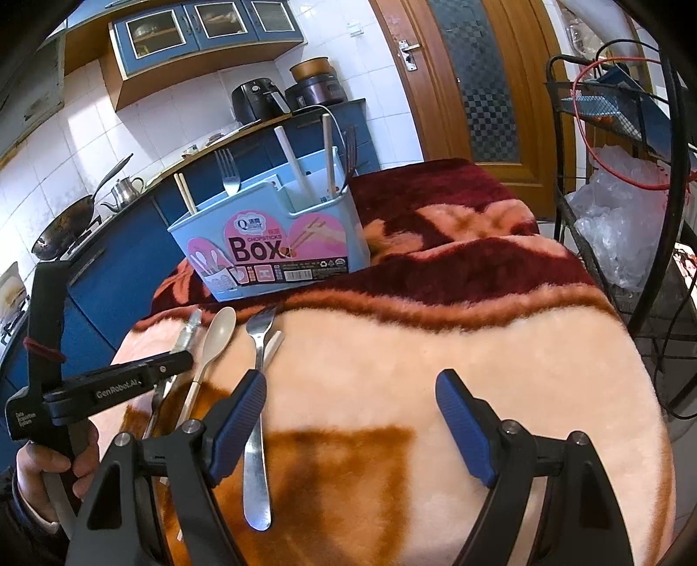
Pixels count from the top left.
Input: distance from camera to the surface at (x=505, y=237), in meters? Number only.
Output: 0.206
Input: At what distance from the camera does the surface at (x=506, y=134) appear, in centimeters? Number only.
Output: 94.4
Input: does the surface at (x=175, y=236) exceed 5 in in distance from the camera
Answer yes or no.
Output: yes
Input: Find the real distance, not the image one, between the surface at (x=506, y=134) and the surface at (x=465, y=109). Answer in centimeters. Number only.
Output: 23.9
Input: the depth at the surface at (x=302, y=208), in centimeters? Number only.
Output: 26.2
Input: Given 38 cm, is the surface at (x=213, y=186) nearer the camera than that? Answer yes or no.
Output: no
